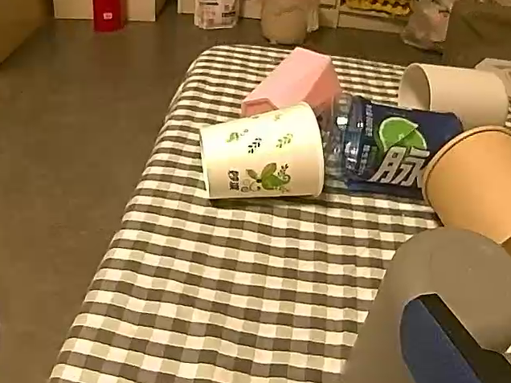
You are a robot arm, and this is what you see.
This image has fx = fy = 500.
(1) Sliding the brown paper cup @ (480, 184) away from the white cup @ (271, 152)? Push it left or right, as the camera sees it?
Solution: right
(2) If this photo were turned upside down, would the brown paper cup @ (480, 184) show up to the right or left of the white cup @ (271, 152)?
Solution: left
